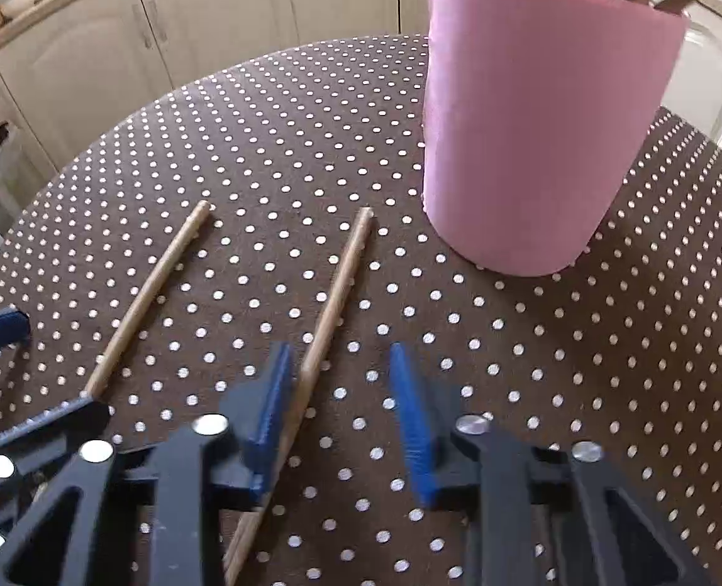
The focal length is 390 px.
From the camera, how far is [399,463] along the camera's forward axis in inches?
4.99

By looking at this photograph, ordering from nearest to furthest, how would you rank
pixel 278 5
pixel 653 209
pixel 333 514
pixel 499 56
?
pixel 499 56 < pixel 333 514 < pixel 653 209 < pixel 278 5

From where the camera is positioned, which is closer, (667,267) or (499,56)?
(499,56)

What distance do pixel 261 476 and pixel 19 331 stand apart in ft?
0.56

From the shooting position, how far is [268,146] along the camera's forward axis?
8.10 inches

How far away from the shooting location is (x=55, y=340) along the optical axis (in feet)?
0.48

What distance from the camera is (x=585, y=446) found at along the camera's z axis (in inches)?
2.75

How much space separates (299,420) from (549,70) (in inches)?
5.36

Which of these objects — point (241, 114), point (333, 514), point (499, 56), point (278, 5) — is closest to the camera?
point (499, 56)

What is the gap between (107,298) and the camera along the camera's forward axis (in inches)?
6.28

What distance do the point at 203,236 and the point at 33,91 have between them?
3.428 ft

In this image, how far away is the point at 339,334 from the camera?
0.15 metres

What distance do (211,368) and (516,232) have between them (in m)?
0.13

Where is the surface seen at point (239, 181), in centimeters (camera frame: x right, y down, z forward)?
(-6.4, -5.9, 19.4)

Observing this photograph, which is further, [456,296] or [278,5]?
[278,5]

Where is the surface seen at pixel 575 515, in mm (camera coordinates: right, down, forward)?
(40, 42, 56)

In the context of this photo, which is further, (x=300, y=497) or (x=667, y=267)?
(x=667, y=267)

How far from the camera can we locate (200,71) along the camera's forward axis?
0.99 meters

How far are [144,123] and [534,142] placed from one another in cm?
25.3

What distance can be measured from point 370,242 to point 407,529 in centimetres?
11.9

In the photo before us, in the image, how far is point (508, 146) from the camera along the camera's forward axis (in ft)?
0.36

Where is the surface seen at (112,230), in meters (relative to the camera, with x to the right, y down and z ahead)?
(-0.135, -0.032, 0.180)

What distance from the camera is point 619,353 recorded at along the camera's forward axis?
138mm
